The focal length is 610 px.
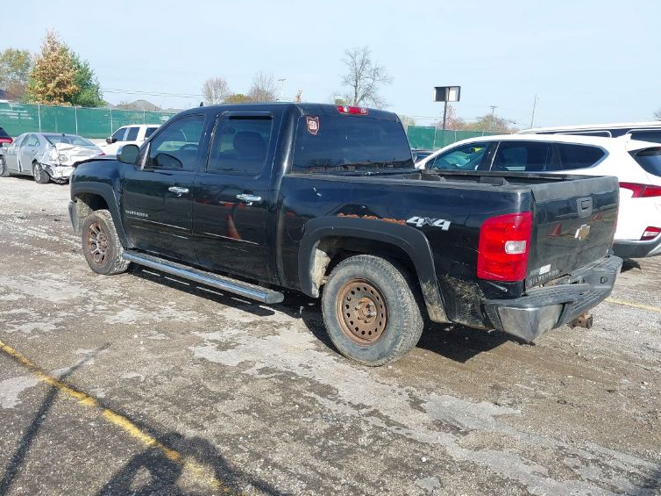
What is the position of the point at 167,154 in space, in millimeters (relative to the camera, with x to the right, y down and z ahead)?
(-1632, -927, 6109)

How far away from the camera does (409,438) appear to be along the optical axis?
11.8 feet

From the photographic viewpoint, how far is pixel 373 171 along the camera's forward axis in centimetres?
550

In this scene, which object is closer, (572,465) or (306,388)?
(572,465)

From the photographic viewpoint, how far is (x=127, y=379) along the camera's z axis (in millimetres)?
4343

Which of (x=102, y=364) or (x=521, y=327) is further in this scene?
(x=102, y=364)

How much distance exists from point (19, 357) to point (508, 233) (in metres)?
3.74

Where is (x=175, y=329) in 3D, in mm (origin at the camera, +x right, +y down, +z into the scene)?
(-1394, 735, 5483)

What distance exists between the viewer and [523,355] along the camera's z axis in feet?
16.4

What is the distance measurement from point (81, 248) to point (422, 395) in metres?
6.50

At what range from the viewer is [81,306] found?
6.10 m

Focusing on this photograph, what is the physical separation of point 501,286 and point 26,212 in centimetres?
1133

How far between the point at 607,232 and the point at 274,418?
10.2ft

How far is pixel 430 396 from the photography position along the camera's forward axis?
4186 millimetres

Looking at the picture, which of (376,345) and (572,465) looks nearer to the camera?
(572,465)

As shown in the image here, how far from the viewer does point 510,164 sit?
26.4ft

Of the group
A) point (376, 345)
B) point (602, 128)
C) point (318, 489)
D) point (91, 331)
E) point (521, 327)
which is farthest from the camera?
point (602, 128)

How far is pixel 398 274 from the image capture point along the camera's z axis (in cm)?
441

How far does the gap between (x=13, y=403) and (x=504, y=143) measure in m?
6.55

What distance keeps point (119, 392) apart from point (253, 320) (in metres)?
1.83

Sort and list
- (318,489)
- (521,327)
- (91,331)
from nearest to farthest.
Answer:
(318,489) < (521,327) < (91,331)

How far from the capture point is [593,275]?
4.62 m

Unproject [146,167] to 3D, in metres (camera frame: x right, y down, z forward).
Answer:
(-1.89, -0.83, 6.30)
